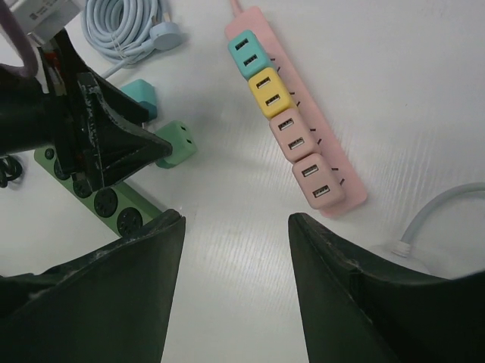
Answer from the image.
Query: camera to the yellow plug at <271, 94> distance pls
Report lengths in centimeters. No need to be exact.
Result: Approximately 25 centimeters.
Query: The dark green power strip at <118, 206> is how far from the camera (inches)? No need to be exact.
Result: Depth: 14 inches.
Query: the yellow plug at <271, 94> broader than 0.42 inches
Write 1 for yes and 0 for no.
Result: 1
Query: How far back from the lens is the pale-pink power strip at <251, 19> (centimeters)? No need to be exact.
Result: Somewhere near 31 centimeters.
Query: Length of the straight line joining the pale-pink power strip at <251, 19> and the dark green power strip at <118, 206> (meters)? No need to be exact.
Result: Looks like 0.26 meters.
